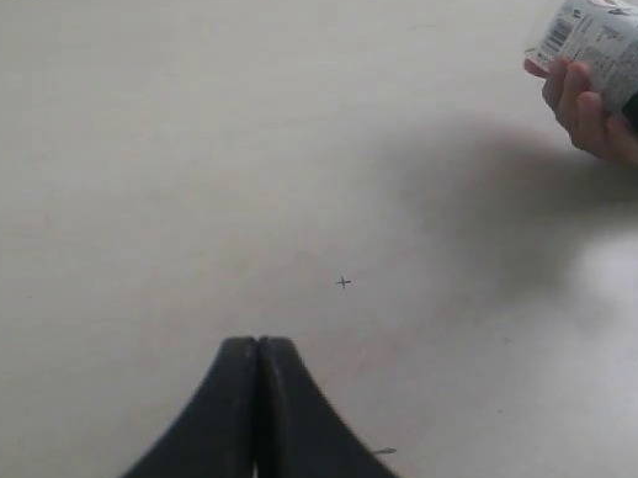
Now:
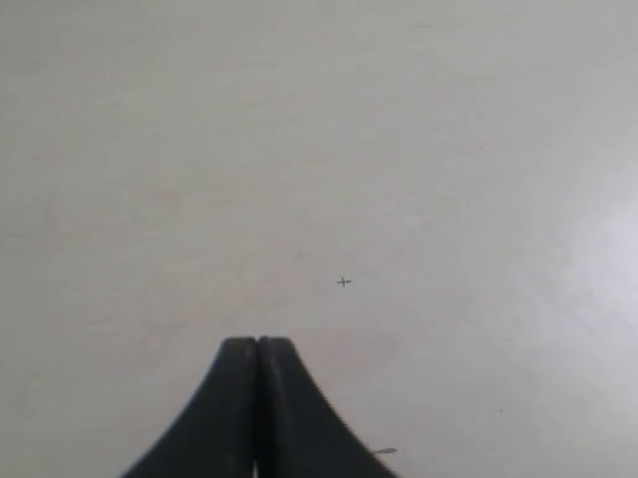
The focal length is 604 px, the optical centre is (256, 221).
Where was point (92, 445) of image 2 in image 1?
[92, 445]
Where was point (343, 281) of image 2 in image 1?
[342, 281]
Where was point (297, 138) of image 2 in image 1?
[297, 138]
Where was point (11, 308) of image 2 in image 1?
[11, 308]
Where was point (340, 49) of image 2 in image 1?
[340, 50]
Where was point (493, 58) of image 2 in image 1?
[492, 59]
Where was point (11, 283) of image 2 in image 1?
[11, 283]
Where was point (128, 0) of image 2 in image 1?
[128, 0]
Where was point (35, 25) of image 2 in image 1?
[34, 25]
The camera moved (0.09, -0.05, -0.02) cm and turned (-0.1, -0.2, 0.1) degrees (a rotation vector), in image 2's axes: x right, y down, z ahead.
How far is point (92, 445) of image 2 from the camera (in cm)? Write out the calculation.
Same point in image 1: (92, 445)
Lens distortion: small
With the camera's turn undone = (92, 445) rotated by (0.1, 0.2, -0.1) degrees = (95, 444)
Disparity in x = 95 - 92 = 3 px, too small to triangulate
Depth by eye: about 29.8 cm
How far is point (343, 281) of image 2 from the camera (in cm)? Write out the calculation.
Same point in image 1: (342, 281)
Lens distortion: small
With the camera's turn undone = (342, 281) rotated by (0.1, 0.2, -0.1) degrees = (344, 280)
Disparity in x = 344 - 343 = 1 px, too small to triangulate
Depth by eye: about 38.6 cm
